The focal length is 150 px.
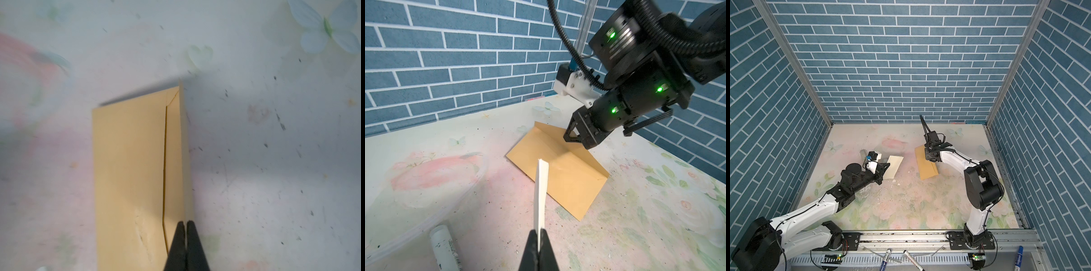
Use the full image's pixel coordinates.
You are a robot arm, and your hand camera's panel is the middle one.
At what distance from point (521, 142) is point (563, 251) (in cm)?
25.0

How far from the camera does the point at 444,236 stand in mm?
213

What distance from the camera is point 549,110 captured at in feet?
2.10

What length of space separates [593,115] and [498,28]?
41.6cm

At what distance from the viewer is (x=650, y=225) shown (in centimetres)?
32.6

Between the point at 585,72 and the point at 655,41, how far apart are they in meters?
0.09

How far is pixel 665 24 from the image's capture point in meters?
0.18

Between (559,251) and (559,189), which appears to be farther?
(559,189)

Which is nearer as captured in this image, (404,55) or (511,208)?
(511,208)

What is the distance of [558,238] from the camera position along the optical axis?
26.4 cm

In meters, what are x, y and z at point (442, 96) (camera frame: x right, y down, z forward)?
(-0.322, -0.112, 0.464)

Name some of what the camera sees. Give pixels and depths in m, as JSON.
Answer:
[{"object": "envelope", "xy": [572, 187], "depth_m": 0.345}, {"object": "white tube", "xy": [443, 248], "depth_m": 0.199}, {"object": "counter", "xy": [630, 222], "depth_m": 0.321}]

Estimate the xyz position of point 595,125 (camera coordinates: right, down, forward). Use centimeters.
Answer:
(8.7, -1.4, 27.5)

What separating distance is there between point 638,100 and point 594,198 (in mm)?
222

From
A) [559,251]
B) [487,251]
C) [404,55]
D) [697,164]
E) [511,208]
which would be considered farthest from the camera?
[697,164]

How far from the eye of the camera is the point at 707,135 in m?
0.54

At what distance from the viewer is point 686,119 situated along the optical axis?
569 mm

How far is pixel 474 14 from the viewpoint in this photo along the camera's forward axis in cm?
42.7
